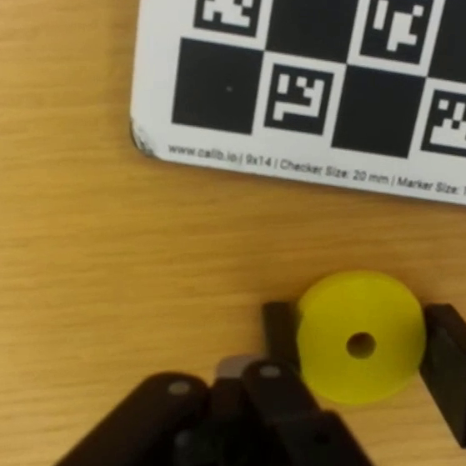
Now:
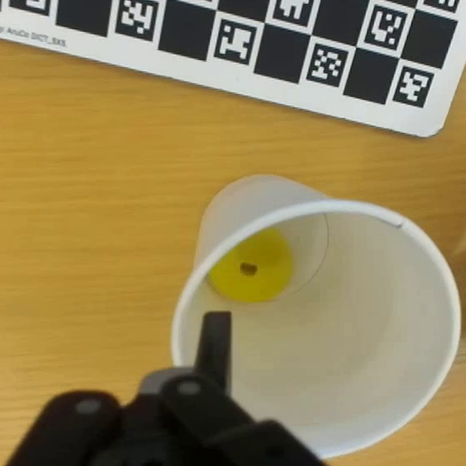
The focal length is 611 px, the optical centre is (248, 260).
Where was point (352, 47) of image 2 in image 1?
out of view
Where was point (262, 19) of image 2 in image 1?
out of view
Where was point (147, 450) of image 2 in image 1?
on the gripper
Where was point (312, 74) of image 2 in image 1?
out of view
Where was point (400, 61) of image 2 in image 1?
out of view
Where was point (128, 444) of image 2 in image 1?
on the gripper
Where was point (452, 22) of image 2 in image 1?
out of view
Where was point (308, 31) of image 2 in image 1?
out of view
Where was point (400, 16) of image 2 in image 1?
out of view
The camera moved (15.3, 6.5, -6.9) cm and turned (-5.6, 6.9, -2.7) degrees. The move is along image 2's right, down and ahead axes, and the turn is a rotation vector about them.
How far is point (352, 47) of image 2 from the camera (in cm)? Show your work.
In image 1: out of view, so can't triangulate
Depth by eye ≈ 25.5 cm
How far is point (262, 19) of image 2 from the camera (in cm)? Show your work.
In image 1: out of view, so can't triangulate
Depth by eye ≈ 24.5 cm
